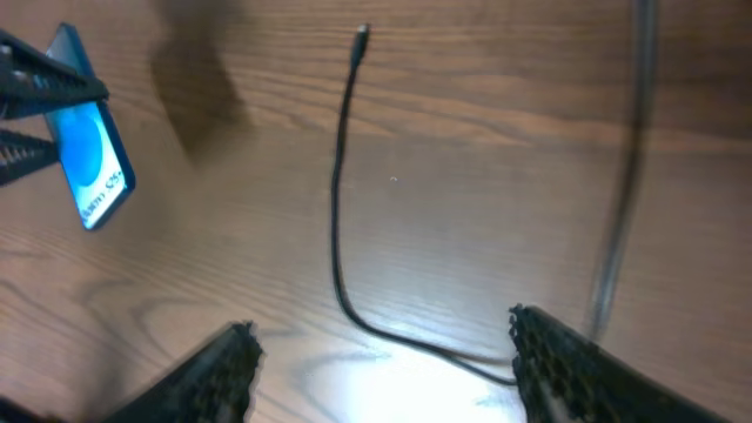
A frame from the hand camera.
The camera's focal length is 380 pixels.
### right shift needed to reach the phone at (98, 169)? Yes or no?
no

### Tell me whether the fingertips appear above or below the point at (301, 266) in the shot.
The fingertips appear below the point at (301, 266) in the shot.

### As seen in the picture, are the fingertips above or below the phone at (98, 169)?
The fingertips appear below the phone at (98, 169) in the picture.

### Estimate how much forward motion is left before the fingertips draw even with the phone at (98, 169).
In the gripper's forward direction, the gap from the tips to the phone at (98, 169) measures 19.2 cm.

